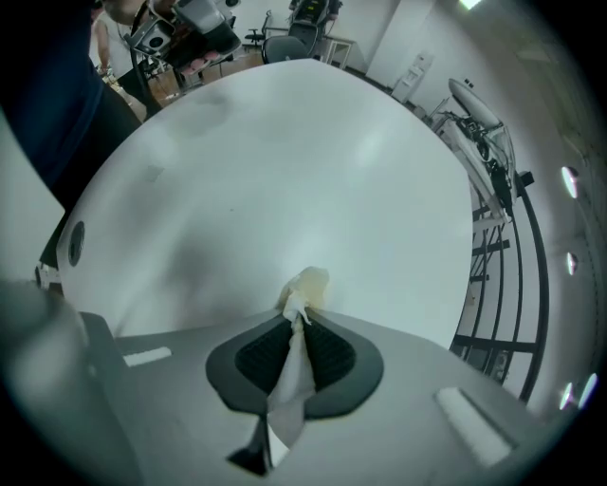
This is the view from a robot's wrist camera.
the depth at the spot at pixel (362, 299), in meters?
0.118
